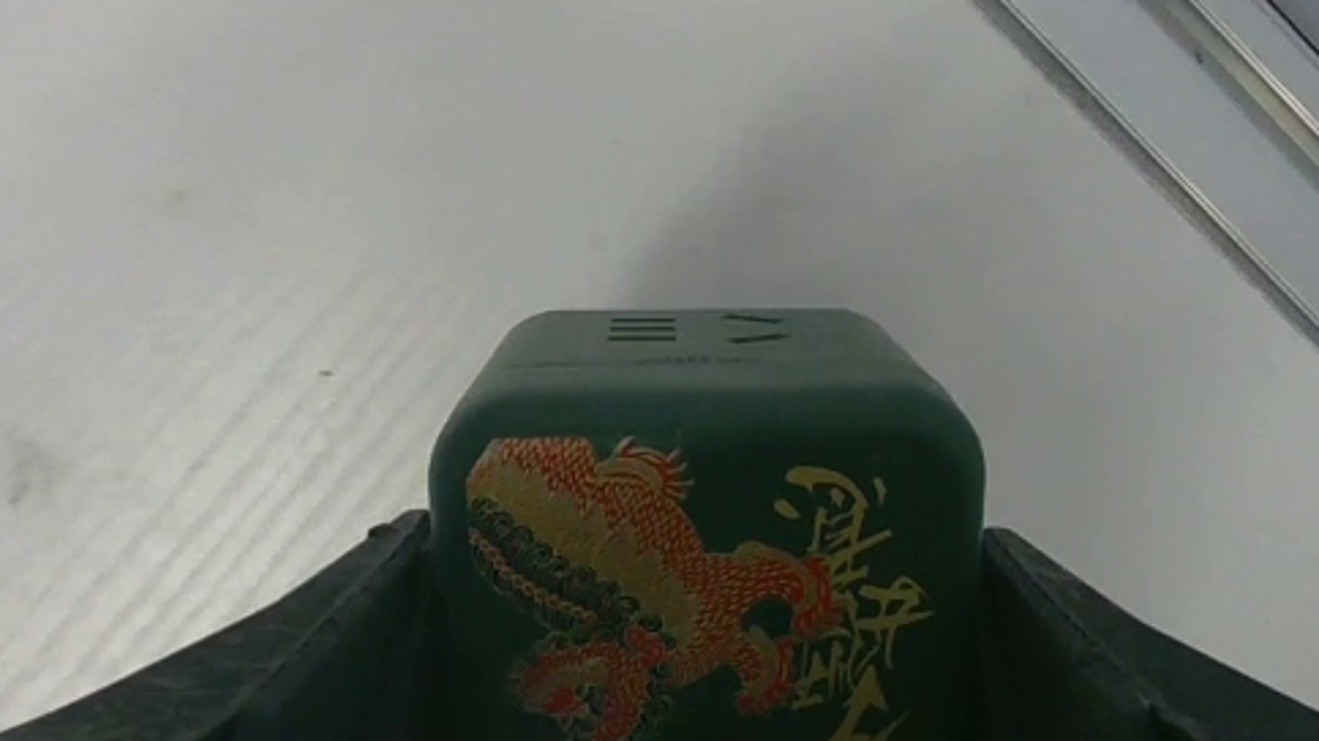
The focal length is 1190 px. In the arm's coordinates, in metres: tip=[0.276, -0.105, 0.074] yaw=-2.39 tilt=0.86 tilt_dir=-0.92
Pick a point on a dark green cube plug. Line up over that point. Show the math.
Dark green cube plug: pixel (674, 429)
Going straight down, the gripper lands at: (705, 540)
Offset right in the image ≈ -0.007 m
Offset up in the image ≈ 0.016 m
Image right, in the arm's axes = (cos(yaw), sin(yaw)) = (cos(-2.39), sin(-2.39)) = (-0.731, -0.683)
Image up, in the arm's axes = (-sin(yaw), cos(yaw)) = (0.683, -0.731)
Move = offset right × image right + offset up × image up = -0.007 × (-0.731, -0.683) + 0.016 × (0.683, -0.731) = (0.016, -0.007) m
New position = tip + move = (0.276, -0.105) + (0.016, -0.007) = (0.292, -0.112) m
Distance to move = √(0.016² + (-0.007)²) = 0.017 m
Lined up before moving (within 0.02 m)? 0.017 < 0.02, so yes
